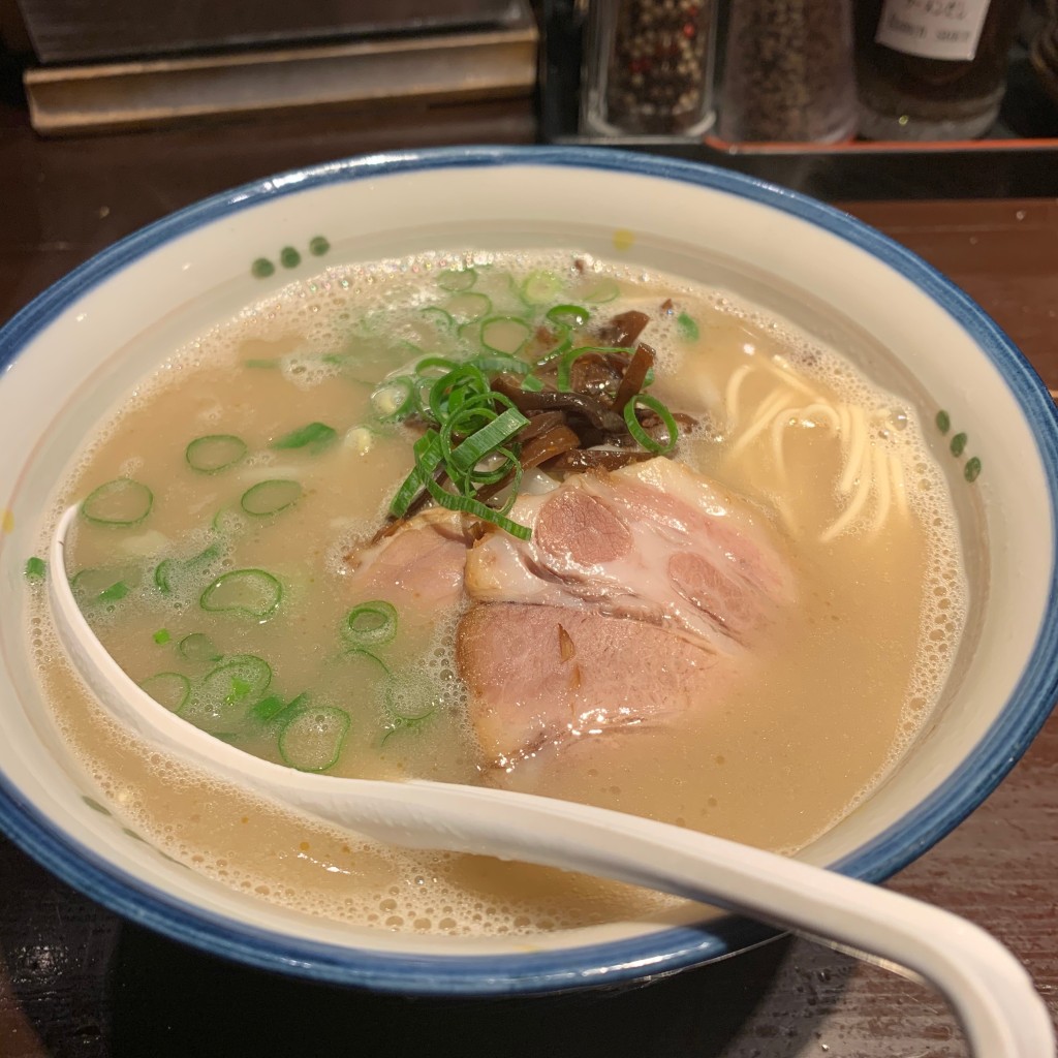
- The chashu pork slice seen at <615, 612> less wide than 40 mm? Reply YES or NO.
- NO
